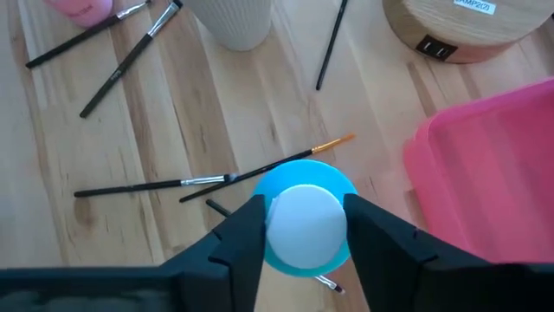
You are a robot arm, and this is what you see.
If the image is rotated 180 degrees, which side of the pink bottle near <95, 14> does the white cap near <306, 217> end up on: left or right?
left

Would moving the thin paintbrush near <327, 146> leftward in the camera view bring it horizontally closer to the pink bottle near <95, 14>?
yes

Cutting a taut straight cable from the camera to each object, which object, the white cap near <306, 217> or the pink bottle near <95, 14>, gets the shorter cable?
the white cap

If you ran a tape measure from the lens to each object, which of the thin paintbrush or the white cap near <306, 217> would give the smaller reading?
the white cap

